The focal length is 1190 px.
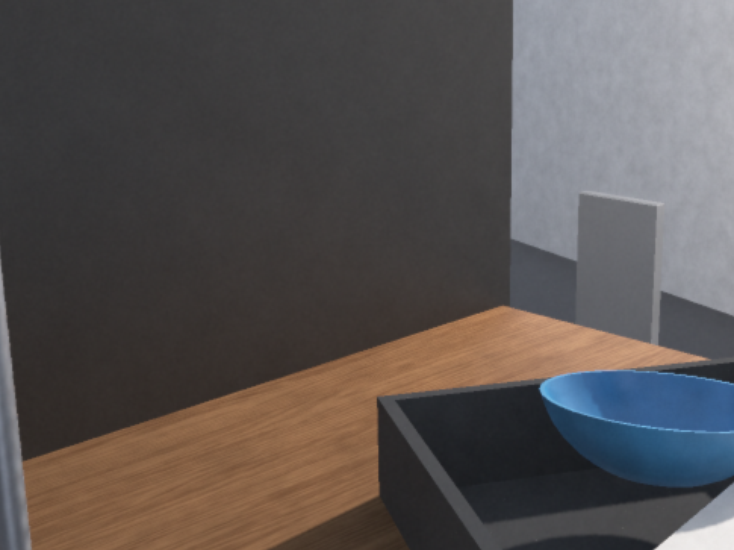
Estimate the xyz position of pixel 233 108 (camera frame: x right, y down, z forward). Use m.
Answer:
(-0.111, -0.139, 1.001)

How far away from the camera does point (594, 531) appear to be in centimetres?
78.1

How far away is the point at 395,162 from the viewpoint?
44.92 inches

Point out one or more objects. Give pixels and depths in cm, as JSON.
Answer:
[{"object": "bowl", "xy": [665, 409], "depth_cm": 82.0}]

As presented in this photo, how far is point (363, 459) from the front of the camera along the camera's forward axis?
0.91 meters

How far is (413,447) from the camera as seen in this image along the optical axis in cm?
74.4

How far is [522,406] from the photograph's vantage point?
0.85 metres

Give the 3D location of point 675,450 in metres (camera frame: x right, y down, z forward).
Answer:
(0.179, 0.102, 0.683)

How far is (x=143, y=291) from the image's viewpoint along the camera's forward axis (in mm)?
972

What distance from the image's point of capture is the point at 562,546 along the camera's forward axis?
763mm

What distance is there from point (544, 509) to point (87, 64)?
18.40 inches

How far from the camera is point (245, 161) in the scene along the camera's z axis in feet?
3.34
